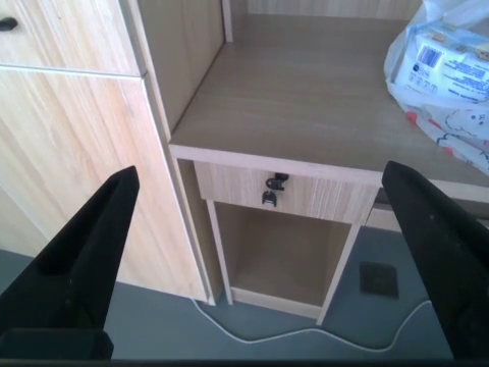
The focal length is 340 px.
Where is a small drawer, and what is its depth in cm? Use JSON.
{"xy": [315, 198], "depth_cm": 54.3}
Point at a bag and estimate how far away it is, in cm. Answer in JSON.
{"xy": [471, 76], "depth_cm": 43.8}
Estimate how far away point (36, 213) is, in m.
0.82
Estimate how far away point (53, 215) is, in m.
0.80
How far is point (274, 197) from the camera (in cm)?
54.1
